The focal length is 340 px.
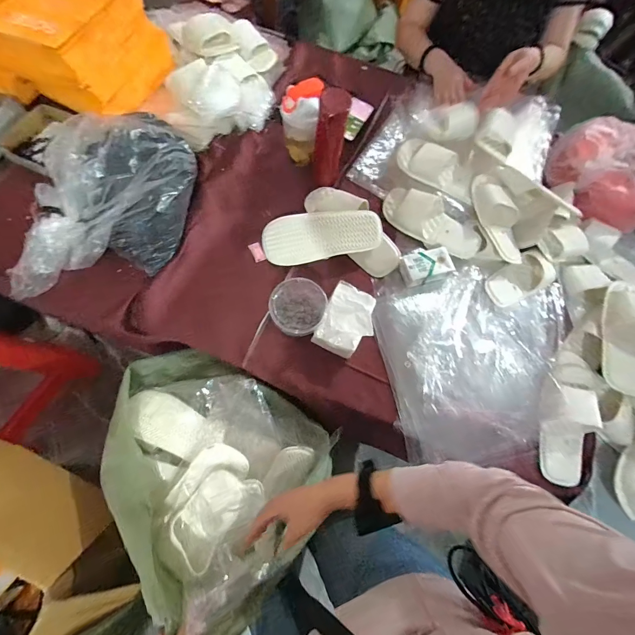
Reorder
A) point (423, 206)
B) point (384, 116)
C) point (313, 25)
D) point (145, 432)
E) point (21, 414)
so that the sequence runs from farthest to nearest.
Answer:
1. point (313, 25)
2. point (21, 414)
3. point (384, 116)
4. point (423, 206)
5. point (145, 432)

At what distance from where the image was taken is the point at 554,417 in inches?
26.59

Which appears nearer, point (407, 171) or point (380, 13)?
point (407, 171)

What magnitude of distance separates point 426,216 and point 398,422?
462 mm

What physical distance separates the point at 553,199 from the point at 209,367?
849 mm

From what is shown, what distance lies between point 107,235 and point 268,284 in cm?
32.5

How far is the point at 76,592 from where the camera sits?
22.90 inches

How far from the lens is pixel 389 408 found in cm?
67.4

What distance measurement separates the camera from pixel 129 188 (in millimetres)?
635

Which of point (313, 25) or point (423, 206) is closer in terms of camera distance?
point (423, 206)

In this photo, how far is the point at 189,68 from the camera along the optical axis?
83.2 centimetres

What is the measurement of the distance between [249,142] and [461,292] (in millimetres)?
628

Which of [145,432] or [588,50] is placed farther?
[588,50]

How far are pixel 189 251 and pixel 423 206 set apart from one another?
1.763ft

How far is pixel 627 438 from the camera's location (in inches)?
25.93

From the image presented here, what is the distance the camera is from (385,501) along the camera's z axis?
17.17 inches

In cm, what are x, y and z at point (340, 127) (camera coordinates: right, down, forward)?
(4.6, -38.1, 67.8)

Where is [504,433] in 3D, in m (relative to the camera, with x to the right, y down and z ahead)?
(0.372, 0.231, 0.671)

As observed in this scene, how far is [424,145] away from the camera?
78.3 cm

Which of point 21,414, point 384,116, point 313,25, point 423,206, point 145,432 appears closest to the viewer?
point 145,432

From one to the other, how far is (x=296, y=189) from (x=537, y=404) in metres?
0.708

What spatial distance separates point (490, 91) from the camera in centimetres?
77.6

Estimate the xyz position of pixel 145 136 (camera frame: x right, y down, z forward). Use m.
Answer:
(-0.325, -0.343, 0.639)
